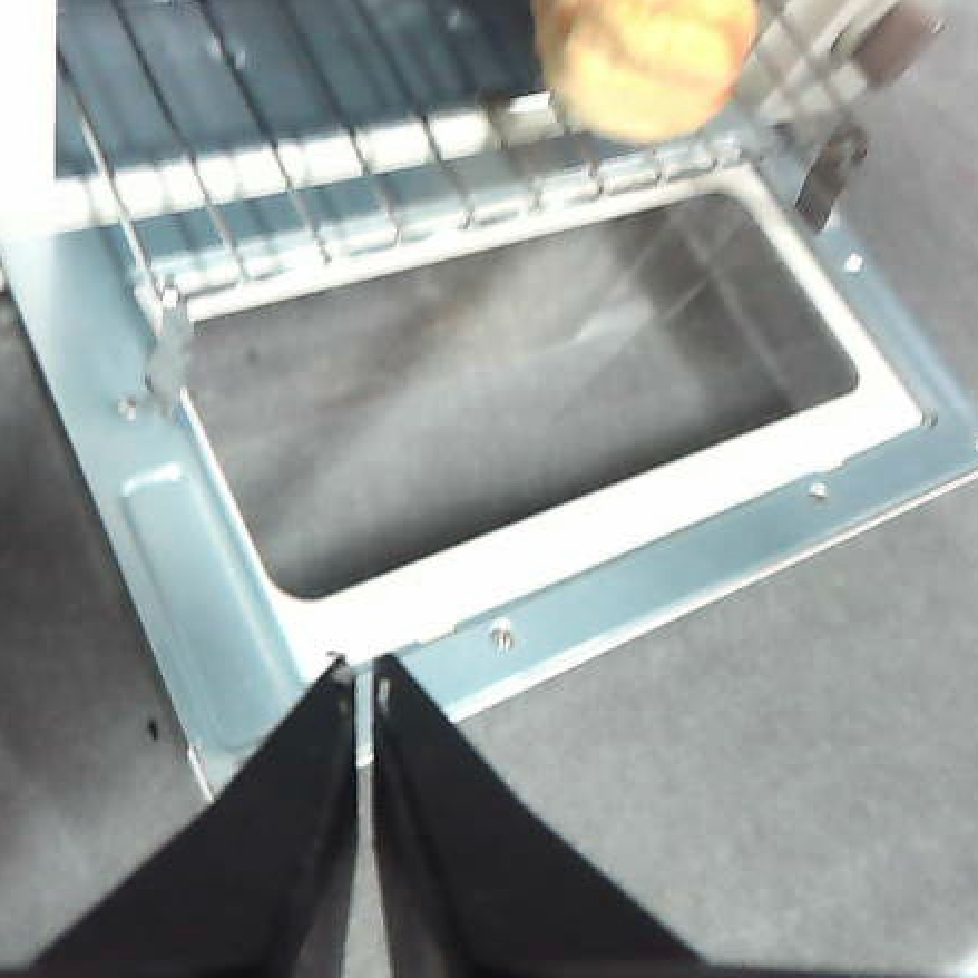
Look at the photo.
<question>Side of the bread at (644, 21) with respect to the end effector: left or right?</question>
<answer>right</answer>
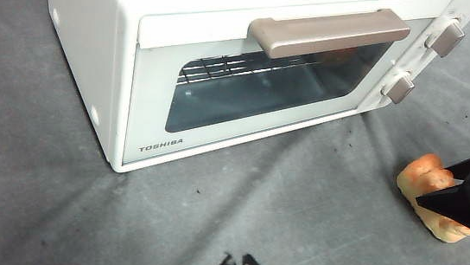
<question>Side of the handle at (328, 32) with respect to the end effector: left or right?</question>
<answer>right</answer>
